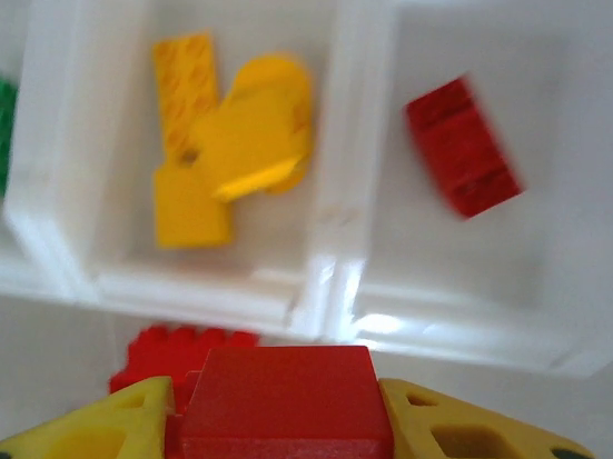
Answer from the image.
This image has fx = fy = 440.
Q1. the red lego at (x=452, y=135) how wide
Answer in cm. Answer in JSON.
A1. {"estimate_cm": 3.2}

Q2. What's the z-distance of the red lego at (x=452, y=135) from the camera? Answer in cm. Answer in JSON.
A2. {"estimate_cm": 21.1}

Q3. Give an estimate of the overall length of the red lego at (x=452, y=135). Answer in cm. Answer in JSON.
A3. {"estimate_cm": 6.3}

